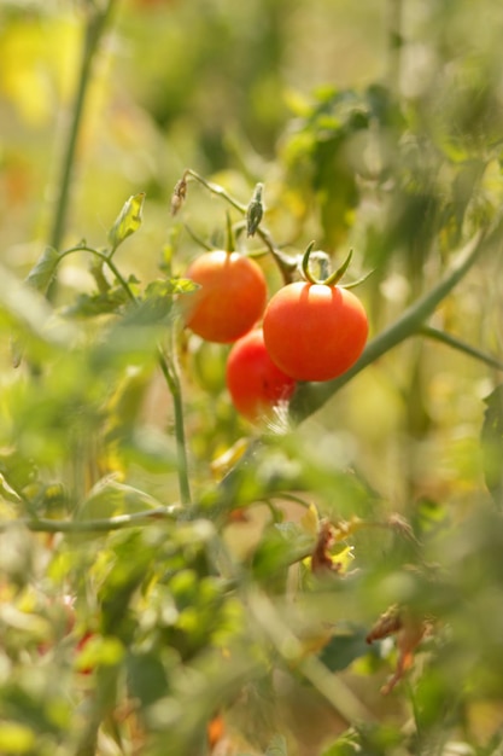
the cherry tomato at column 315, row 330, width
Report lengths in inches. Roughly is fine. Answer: About 1 inch, judging by the image.
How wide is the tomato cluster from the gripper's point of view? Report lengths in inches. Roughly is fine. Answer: About 2 inches across.
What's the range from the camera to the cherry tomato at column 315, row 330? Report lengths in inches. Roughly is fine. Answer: That's 19 inches.
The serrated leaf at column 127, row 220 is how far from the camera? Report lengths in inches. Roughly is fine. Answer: It's 19 inches away.
